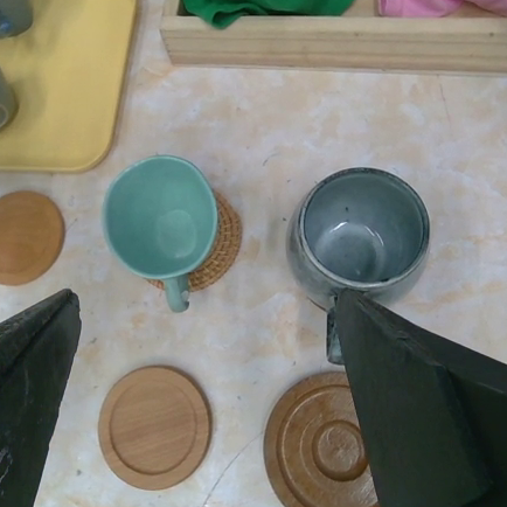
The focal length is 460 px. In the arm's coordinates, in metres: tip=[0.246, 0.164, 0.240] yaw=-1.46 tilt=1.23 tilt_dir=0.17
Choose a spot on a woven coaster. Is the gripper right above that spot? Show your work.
Woven coaster: at (227, 245)
Going straight down, the gripper lands at: (260, 363)
Offset right in the image ≈ -0.025 m
Offset up in the image ≈ 0.095 m
Image right, in the arm's axes = (cos(yaw), sin(yaw)) = (cos(-1.46), sin(-1.46)) = (0.111, -0.994)
Image up, in the arm's axes = (-sin(yaw), cos(yaw)) = (0.994, 0.111)
Move = offset right × image right + offset up × image up = -0.025 × (0.111, -0.994) + 0.095 × (0.994, 0.111) = (0.092, 0.035) m
Goal = tip + move = (0.246, 0.164) + (0.092, 0.035) = (0.338, 0.199) m
Length of the move = √(0.092² + 0.035²) = 0.098 m
Lined up (within 0.02 m)? 0.098 ≥ 0.02, so no
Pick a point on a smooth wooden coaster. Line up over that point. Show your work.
Smooth wooden coaster: at (154, 421)
Going straight down, the gripper lands at: (260, 363)
Offset right in the image ≈ -0.082 m
Offset up in the image ≈ -0.043 m
Image right, in the arm's axes = (cos(yaw), sin(yaw)) = (cos(-1.46), sin(-1.46)) = (0.111, -0.994)
Image up, in the arm's axes = (-sin(yaw), cos(yaw)) = (0.994, 0.111)
Move = offset right × image right + offset up × image up = -0.082 × (0.111, -0.994) + (-0.043) × (0.994, 0.111) = (-0.052, 0.077) m
Goal = tip + move = (0.246, 0.164) + (-0.052, 0.077) = (0.194, 0.241) m
Length of the move = √((-0.052)² + 0.077²) = 0.093 m
Lined up to begin with (within 0.02 m)? 0.093 ≥ 0.02, so no
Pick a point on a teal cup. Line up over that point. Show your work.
Teal cup: at (159, 212)
Going straight down, the gripper lands at: (260, 363)
Offset right in the image ≈ -0.080 m
Offset up in the image ≈ 0.123 m
Image right, in the arm's axes = (cos(yaw), sin(yaw)) = (cos(-1.46), sin(-1.46)) = (0.111, -0.994)
Image up, in the arm's axes = (-sin(yaw), cos(yaw)) = (0.994, 0.111)
Move = offset right × image right + offset up × image up = -0.080 × (0.111, -0.994) + 0.123 × (0.994, 0.111) = (0.113, 0.093) m
Goal = tip + move = (0.246, 0.164) + (0.113, 0.093) = (0.359, 0.257) m
Length of the move = √(0.113² + 0.093²) = 0.146 m
Lined up to begin with (within 0.02 m)? 0.146 ≥ 0.02, so no
